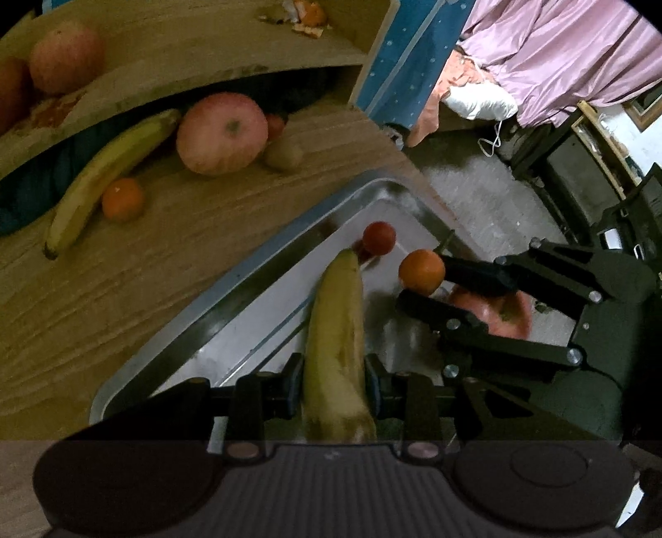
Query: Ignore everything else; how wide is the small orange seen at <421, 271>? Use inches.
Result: about 1.0 inches
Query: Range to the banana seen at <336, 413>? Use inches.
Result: about 4.3 inches
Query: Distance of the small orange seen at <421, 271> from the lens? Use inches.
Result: about 6.8 inches
